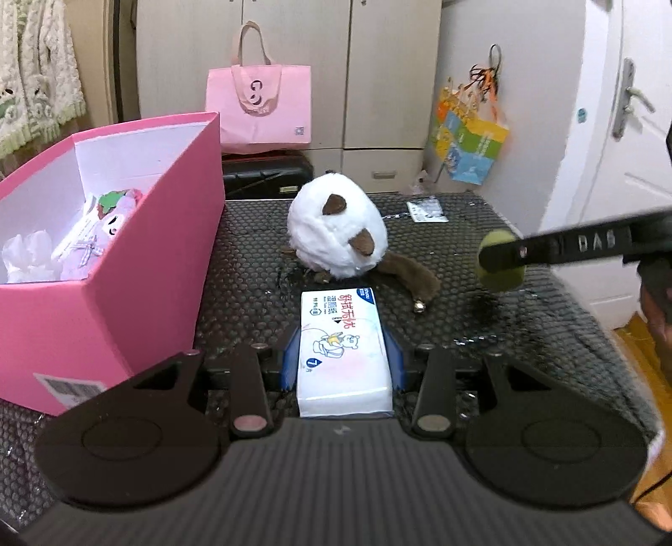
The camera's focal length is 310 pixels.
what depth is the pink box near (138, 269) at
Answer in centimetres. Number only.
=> 11.2
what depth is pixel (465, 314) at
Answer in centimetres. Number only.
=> 22.3
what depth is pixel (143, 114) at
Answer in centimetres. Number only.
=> 78.8
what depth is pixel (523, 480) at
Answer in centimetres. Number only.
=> 3.8
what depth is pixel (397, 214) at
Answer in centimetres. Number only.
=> 34.3
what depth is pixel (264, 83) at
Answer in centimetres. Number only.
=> 78.8
